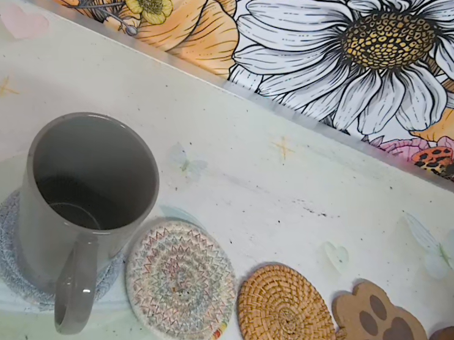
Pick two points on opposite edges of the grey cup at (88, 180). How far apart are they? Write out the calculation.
Real span: about 12.6 cm
Edge pixels: (31, 281), (121, 123)
Apparent span = sqrt((121 - 31)^2 + (281 - 123)^2) = 182 px
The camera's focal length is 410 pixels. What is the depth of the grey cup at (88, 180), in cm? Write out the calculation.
Distance = focal length * real span / apparent span = 410 * 12.6 / 182 = 28.4 cm
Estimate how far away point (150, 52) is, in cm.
52.5
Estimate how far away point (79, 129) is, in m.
0.273
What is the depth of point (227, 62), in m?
0.551
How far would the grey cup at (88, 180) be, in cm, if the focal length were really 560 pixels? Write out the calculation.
Distance = focal length * real span / apparent span = 560 * 12.6 / 182 = 38.8 cm
